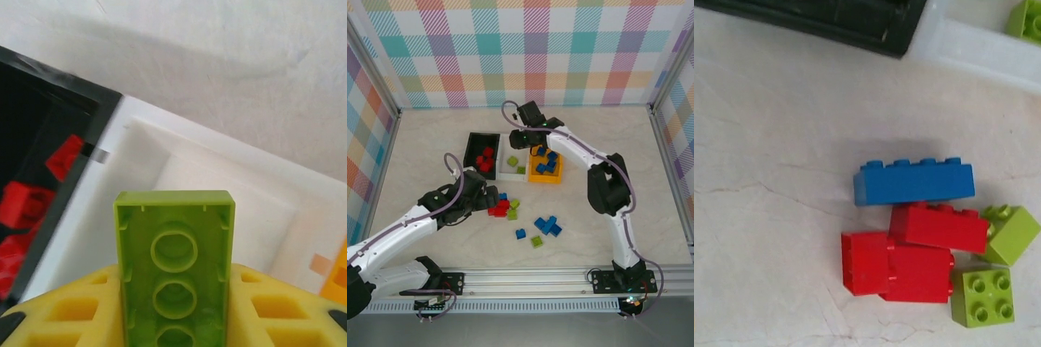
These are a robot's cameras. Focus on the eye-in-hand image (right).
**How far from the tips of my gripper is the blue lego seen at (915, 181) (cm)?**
11.4cm

